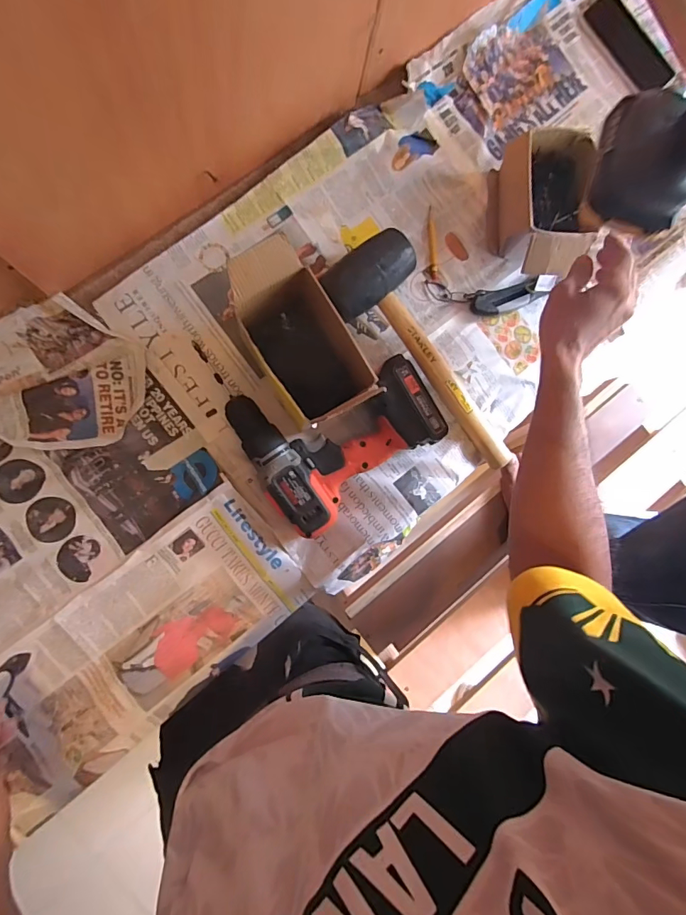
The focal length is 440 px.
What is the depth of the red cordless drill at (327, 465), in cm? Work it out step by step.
Opposite edges: (258, 476), (423, 381)
Real size parallel to the image plane ≈ 23.3 cm
Size in pixels = sqrt((423 - 258)^2 + (476 - 381)^2) = 190 px
Depth = focal length * real size / size in pixels = 440 * 23.3 / 190 = 54.0 cm
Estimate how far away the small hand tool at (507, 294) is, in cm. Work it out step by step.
Opposite edges: (469, 307), (556, 283)
Real size parallel to the image plane ≈ 12.5 cm
Size in pixels = sqrt((556 - 469)^2 + (307 - 283)^2) = 90 px
Depth = focal length * real size / size in pixels = 440 * 12.5 / 90 = 61.1 cm
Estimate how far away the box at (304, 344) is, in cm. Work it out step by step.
Opposite edges: (245, 251), (342, 413)
Real size parallel to the image plane ≈ 21.9 cm
Size in pixels = sqrt((342 - 245)^2 + (413 - 251)^2) = 189 px
Depth = focal length * real size / size in pixels = 440 * 21.9 / 189 = 51.0 cm
